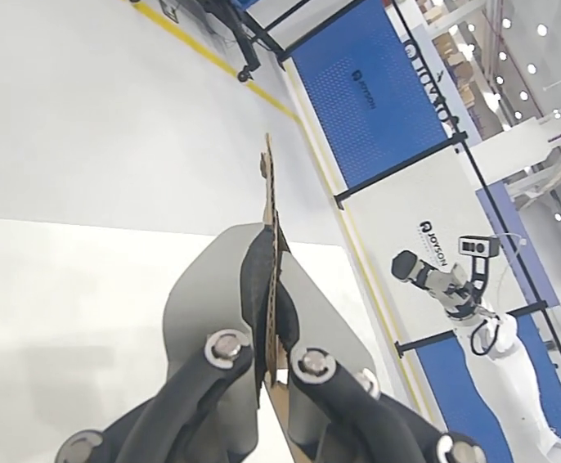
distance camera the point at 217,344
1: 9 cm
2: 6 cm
1

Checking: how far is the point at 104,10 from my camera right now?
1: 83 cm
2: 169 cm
2

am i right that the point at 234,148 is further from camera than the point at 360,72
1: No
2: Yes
1

